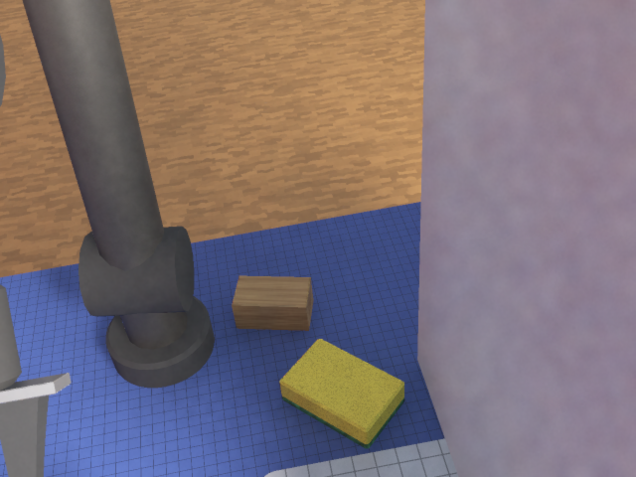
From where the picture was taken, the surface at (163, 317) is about 67 cm away.
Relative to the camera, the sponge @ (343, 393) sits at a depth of 65 cm.
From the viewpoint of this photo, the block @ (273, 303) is 72 cm away.
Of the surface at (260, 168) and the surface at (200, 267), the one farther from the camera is the surface at (260, 168).
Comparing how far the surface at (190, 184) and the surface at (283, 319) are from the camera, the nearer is the surface at (283, 319).
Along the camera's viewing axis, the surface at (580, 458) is 34 cm out.
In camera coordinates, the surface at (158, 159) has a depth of 235 cm.
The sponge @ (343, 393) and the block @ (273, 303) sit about 12 cm from each other.
